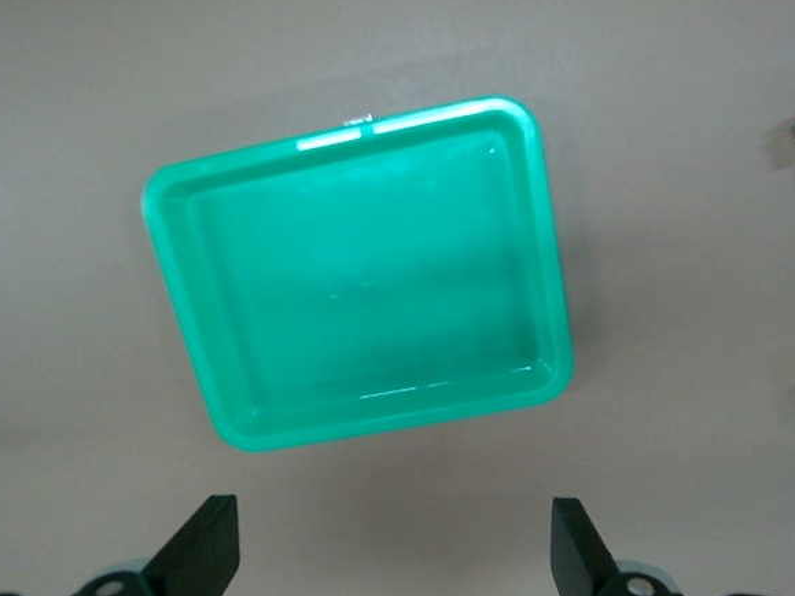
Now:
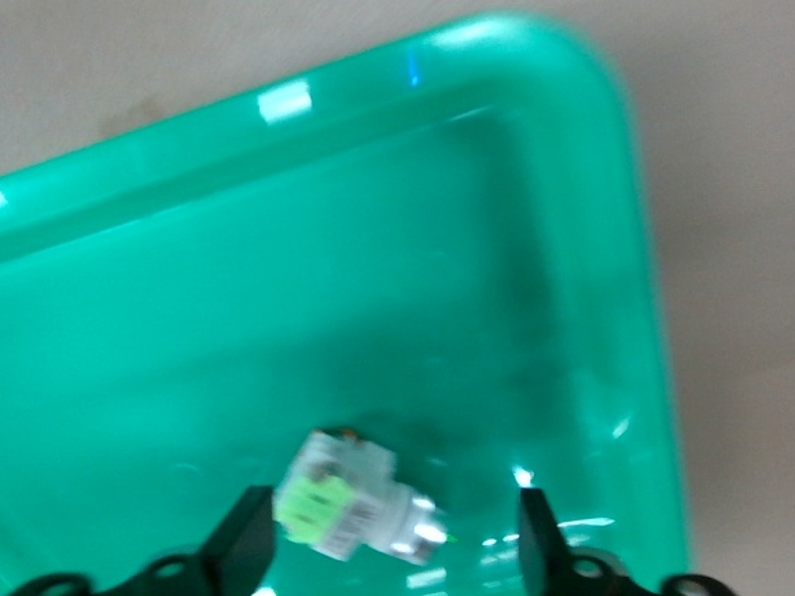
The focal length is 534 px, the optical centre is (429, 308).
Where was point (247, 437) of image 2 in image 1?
[366, 262]
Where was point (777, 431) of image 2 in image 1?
[619, 287]
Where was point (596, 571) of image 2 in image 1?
on the gripper
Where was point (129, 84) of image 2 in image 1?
[359, 94]
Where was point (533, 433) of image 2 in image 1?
[502, 274]
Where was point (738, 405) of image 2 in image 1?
[599, 269]
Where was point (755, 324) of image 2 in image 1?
[603, 226]
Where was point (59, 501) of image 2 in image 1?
[263, 290]
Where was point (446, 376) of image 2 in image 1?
[465, 238]
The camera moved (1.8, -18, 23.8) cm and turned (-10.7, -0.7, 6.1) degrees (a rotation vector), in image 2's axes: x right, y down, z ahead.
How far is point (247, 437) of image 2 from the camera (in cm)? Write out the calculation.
In image 1: (366, 262)
Lens distortion: small
Without the rotation = (366, 262) rotated by (10.7, 0.7, -6.1) degrees = (361, 166)
Disparity in y = 166 − 437 = -271 px
Pixels from centre = 166 − 308 = -142 px
Depth = (focal length × move down − pixels from centre × move ahead) / disparity = (534 × (-18) − (-142) × 23.8) / (-271) = (-9612 − (-3379.6)) / (-271) = -6232.4 / (-271) = 23.0 cm
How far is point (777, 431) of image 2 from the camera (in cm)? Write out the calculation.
In image 1: (619, 287)
Lens distortion: small
Without the rotation = (619, 287) rotated by (10.7, 0.7, -6.1) degrees = (623, 164)
Disparity in y = 164 − 431 = -267 px
Pixels from centre = 164 − 308 = -144 px
Depth = (focal length × move down − pixels from centre × move ahead) / disparity = (534 × (-18) − (-144) × 23.8) / (-267) = (-9612 − (-3427.2)) / (-267) = -6184.8 / (-267) = 23.2 cm
